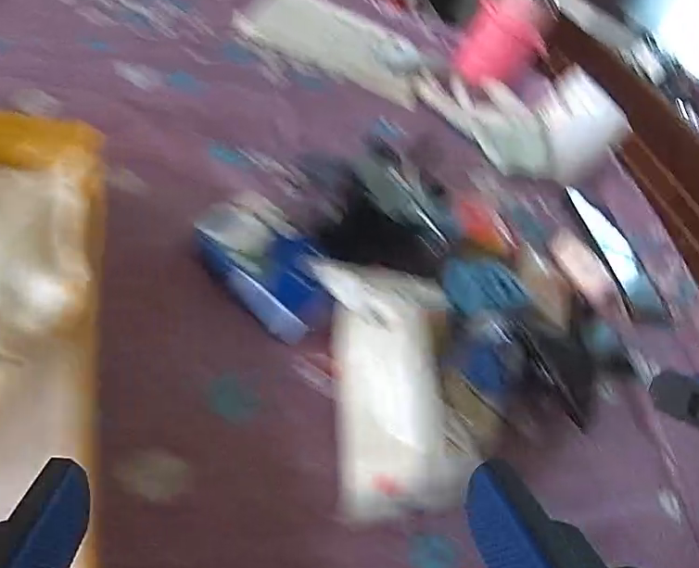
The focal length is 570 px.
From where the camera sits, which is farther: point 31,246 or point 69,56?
point 69,56

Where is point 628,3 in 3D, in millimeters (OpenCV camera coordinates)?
(873, -855, 1443)

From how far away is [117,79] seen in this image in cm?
36.0

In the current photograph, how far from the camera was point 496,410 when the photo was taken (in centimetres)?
27.9

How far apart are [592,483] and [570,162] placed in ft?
1.203

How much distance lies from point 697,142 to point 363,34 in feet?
2.749

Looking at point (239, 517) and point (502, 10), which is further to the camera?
point (502, 10)

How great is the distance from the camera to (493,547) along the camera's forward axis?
99 millimetres

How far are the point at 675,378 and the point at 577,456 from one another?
130mm

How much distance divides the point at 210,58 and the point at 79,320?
336 mm

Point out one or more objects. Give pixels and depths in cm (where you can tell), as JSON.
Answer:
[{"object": "white packet", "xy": [390, 421], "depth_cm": 23.1}, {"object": "blue box", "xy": [274, 282], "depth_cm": 27.4}, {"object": "yellow-rimmed tray", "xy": [94, 282]}]

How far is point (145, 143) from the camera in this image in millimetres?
332

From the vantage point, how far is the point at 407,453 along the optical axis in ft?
0.741

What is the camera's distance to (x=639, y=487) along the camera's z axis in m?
0.327

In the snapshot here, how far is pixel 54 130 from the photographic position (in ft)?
0.837

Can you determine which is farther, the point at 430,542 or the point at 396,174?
the point at 396,174

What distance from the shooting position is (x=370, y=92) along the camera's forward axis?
0.538 metres

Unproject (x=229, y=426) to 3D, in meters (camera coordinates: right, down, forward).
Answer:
(-0.051, 0.061, 0.234)
